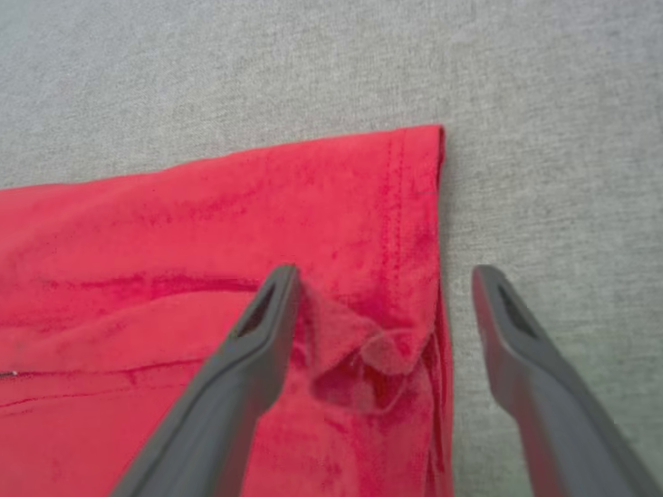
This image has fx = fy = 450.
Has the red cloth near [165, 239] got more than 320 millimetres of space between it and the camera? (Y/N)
N
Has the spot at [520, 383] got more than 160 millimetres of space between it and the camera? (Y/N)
N
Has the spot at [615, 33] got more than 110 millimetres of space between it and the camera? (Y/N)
Y
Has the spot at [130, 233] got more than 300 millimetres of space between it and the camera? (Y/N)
N
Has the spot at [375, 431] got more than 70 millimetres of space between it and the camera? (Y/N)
Y
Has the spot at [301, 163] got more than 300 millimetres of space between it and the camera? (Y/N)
N
